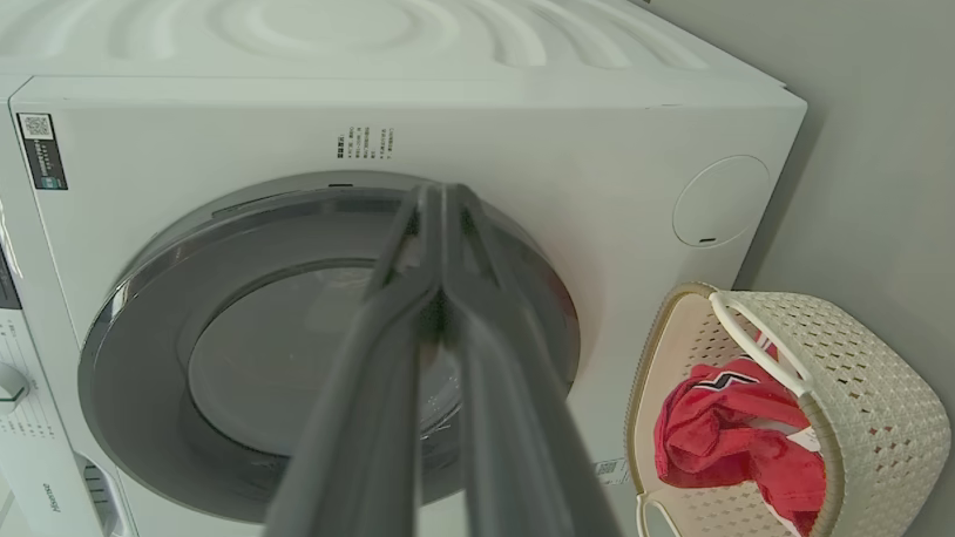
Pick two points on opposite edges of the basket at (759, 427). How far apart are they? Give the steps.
Real span: about 27.2 cm
Edges: (629, 427), (949, 427)
Apparent span = 949 - 629 = 320 px
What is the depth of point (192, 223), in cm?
45.3
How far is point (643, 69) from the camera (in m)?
0.562
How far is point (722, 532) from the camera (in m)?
0.583
